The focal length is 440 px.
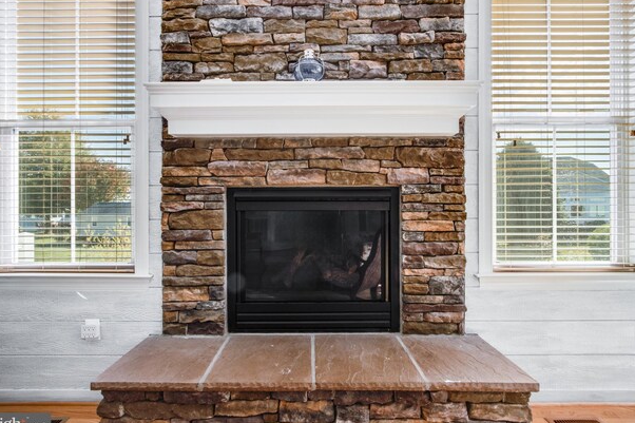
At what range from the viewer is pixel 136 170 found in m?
2.20

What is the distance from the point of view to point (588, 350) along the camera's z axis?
88.9 inches

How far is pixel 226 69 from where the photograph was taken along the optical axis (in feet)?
7.12

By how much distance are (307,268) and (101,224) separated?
1109mm

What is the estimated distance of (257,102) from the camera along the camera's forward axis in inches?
76.5

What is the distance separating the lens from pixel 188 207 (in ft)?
7.14

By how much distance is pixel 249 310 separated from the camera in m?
2.23

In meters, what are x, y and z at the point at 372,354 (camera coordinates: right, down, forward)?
(0.24, 0.63, 1.91)

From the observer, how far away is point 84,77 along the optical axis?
2.28 m

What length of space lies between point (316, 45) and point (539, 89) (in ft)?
3.91

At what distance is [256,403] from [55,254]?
4.64ft

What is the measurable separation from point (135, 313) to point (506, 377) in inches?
68.9

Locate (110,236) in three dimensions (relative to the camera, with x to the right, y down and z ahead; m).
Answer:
(-1.09, 0.13, 2.29)

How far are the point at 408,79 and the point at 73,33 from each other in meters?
1.77

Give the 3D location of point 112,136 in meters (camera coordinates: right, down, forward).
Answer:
(-1.08, -0.40, 2.29)

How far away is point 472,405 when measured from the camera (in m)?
1.68

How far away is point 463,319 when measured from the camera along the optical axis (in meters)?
2.20

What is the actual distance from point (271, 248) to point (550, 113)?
162 cm
